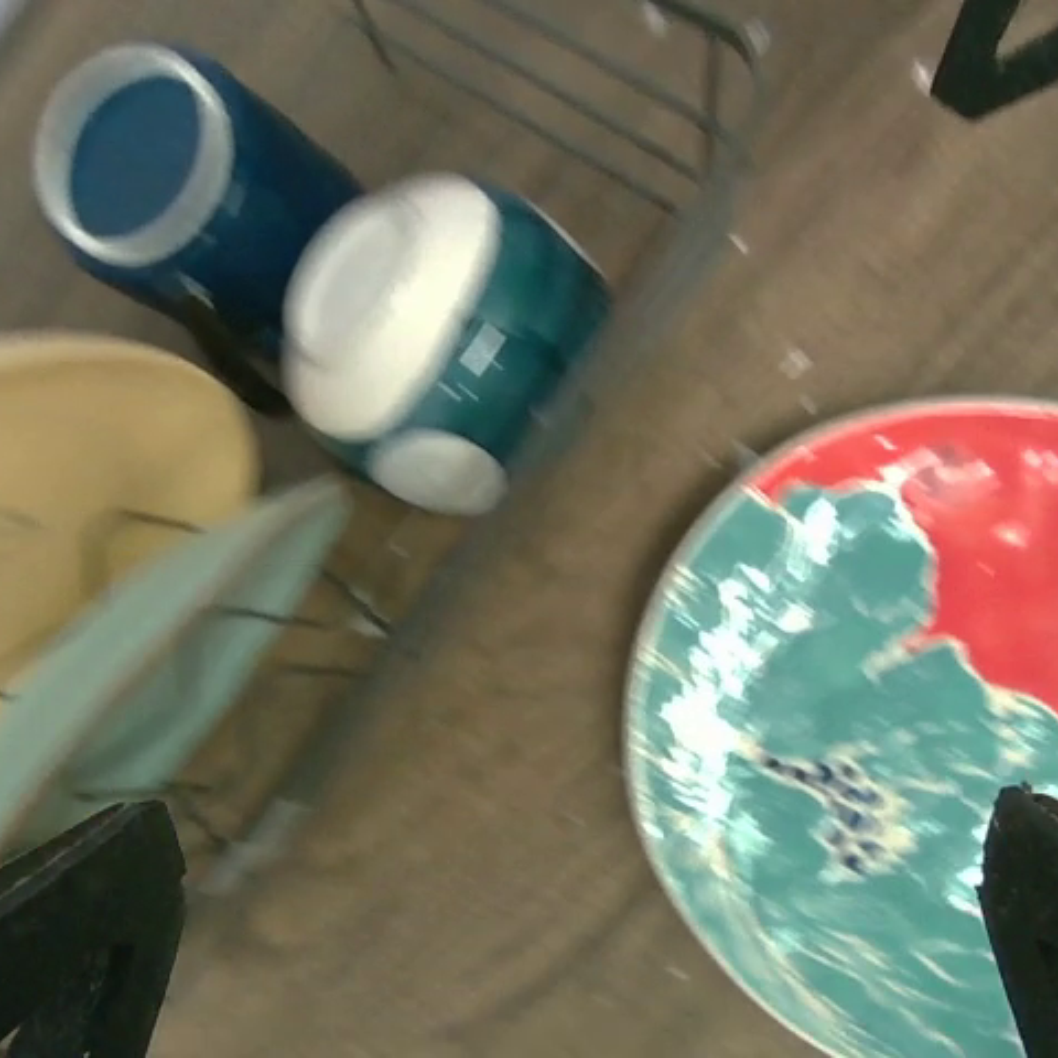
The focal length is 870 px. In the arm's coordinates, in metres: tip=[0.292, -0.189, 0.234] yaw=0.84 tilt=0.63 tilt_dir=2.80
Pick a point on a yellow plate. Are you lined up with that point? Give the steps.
Yellow plate: pixel (9, 446)
Going straight down, the gripper lands at: (746, 722)
Error right in the picture ~ -0.203 m
Error up in the picture ~ 0.086 m
Picture right, in the arm's axes = (cos(yaw), sin(yaw)) = (cos(0.84), sin(0.84)) = (0.667, 0.745)
Picture up, in the arm's axes = (-sin(yaw), cos(yaw)) = (-0.745, 0.667)
Move = error right * picture right + error up * picture up = -0.203 * (0.667, 0.745) + 0.086 * (-0.745, 0.667) = (-0.199, -0.094) m
Goal = tip + move = (0.292, -0.189) + (-0.199, -0.094) = (0.093, -0.283) m
Length of the move = sqrt((-0.199)**2 + (-0.094)**2) = 0.220 m
Lined up (within 0.02 m)? 0.220 >= 0.02, so no
